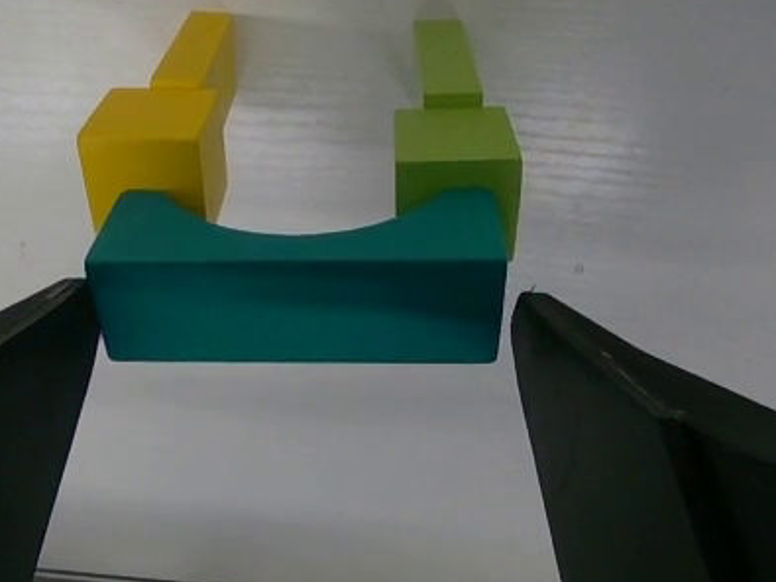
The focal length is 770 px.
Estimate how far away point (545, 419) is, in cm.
12.7
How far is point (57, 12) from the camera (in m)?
0.216
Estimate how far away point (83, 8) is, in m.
0.215
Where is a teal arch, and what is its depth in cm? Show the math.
Pixel: (403, 288)
Opposite edges: (87, 275), (503, 275)
Apparent span = 503 - 87 = 416 px
Physical span ≈ 7.4 cm
Depth = focal length × physical span / apparent span = 770 × 7.4 / 416 = 13.7 cm
